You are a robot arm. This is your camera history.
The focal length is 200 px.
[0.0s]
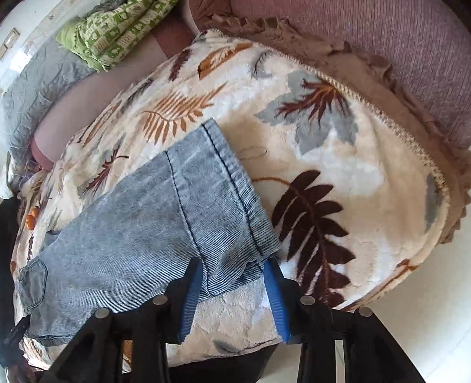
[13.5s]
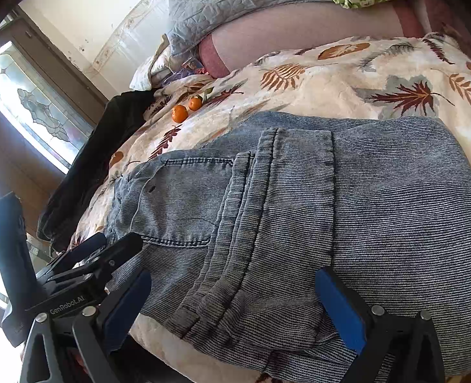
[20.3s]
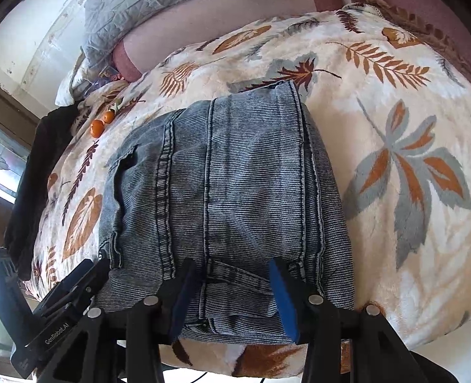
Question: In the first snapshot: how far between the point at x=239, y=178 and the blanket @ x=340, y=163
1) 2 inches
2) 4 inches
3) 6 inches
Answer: 2

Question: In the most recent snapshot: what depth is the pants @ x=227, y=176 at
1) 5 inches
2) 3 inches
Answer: 1

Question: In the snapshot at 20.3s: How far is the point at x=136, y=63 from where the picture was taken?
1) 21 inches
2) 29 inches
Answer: 1

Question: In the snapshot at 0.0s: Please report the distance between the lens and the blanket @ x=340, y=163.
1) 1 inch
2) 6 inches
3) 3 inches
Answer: 2

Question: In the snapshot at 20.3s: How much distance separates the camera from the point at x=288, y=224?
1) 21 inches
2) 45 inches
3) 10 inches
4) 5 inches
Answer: 4

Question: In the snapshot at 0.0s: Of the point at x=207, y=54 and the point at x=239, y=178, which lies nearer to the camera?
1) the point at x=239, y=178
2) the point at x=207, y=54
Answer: 1

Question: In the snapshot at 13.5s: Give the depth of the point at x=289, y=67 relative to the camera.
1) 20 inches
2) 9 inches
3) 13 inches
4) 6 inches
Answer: 3

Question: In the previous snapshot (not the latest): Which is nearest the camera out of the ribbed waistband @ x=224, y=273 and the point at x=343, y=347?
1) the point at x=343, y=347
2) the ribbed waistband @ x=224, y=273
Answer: 1

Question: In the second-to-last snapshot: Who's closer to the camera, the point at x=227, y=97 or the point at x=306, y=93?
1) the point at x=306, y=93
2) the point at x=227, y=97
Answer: 1

